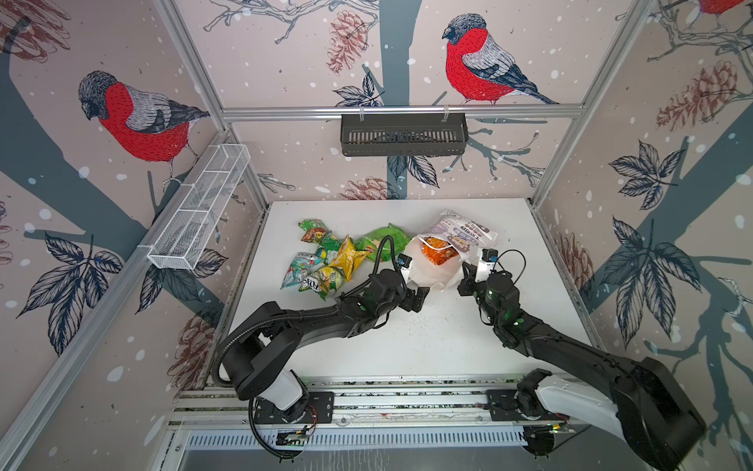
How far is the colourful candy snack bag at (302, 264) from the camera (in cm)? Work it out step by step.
Opposite edges: (282, 282), (322, 245)
True size ≈ 18.1 cm
Apparent size = √((322 - 282)² + (282 - 245)²) = 54 px
Focal length ≈ 290 px
Depth = focal length · true size / apparent size = 290 · 18.1 / 54 = 97.2 cm
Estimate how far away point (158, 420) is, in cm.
69.6
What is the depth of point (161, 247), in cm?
66.8
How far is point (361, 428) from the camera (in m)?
0.715
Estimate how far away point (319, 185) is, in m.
1.208
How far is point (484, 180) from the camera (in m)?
1.202
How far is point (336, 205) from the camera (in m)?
1.246
